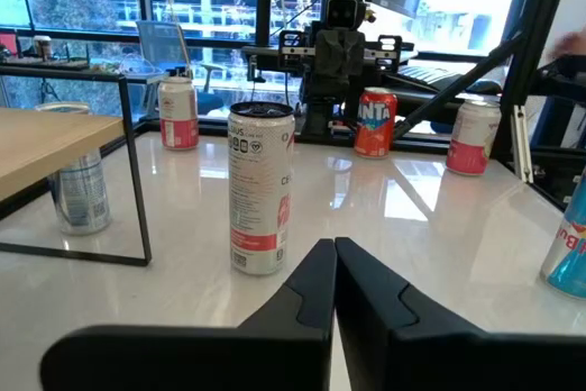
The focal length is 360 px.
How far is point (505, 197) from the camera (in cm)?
57.6
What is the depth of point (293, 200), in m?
0.523
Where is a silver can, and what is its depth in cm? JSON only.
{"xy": [78, 198], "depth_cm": 38.3}
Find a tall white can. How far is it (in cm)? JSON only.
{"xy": [261, 189], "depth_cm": 30.8}
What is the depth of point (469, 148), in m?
0.617
